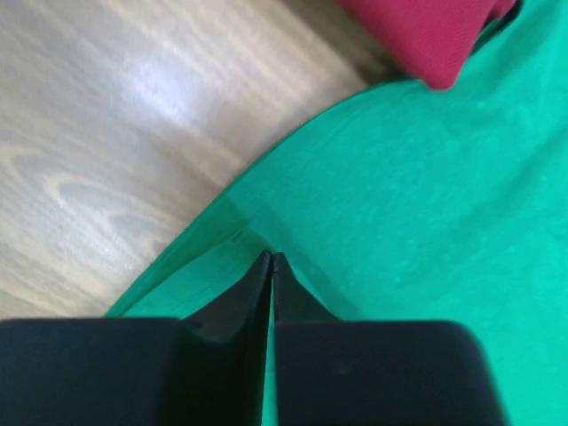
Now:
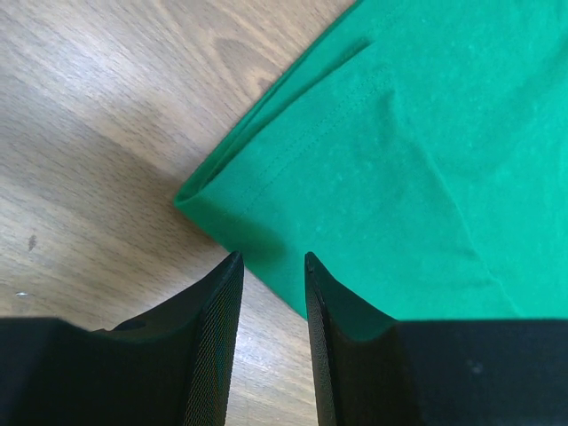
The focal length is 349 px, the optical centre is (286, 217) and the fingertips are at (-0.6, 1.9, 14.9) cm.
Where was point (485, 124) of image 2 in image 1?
[418, 258]
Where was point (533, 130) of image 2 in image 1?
[483, 260]
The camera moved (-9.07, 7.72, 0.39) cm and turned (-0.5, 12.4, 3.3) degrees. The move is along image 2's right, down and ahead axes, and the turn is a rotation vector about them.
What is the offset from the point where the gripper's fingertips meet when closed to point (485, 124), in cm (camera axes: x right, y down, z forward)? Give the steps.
In image 1: (418, 258)
Lens distortion: small
With the camera's turn undone = (418, 258) rotated by (0.5, -12.4, -3.3) degrees = (339, 248)
Shift in x = 339 - 485 = -146 px
Pixels from centre = 339 - 286 = 53 px
Depth = (focal length * move right - pixels from centre * move ahead) / shift = (349 * (-9.07) - 53 * 0.39) / (-146) = (-3165.43 - 20.67) / (-146) = -3186.1 / (-146) = 21.8 cm
Right of the camera ≈ 12.6 cm
Down from the camera ≈ -5.9 cm
From the fingertips = (right, down, depth) - fingertips = (12.6, -5.9, 21.8) - (-0.6, 1.9, 14.9) = (13.2, -7.8, 6.9) cm
Is that point where the fingertips would close? no
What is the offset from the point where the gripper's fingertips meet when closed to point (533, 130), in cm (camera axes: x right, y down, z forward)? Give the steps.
In image 1: (483, 260)
Lens distortion: small
With the camera's turn undone = (483, 260) rotated by (0.5, -12.4, -3.3) degrees = (395, 245)
Shift in x = 395 - 533 = -138 px
Pixels from centre = 395 - 286 = 109 px
Depth = (focal length * move right - pixels from centre * move ahead) / shift = (349 * (-9.07) - 109 * 0.39) / (-138) = (-3165.43 - 42.51) / (-138) = -3207.94 / (-138) = 23.2 cm
Right of the camera ≈ 16.7 cm
Down from the camera ≈ -5.9 cm
From the fingertips = (right, down, depth) - fingertips = (16.7, -5.9, 23.2) - (-0.6, 1.9, 14.9) = (17.3, -7.8, 8.3) cm
Is that point where the fingertips would close? no
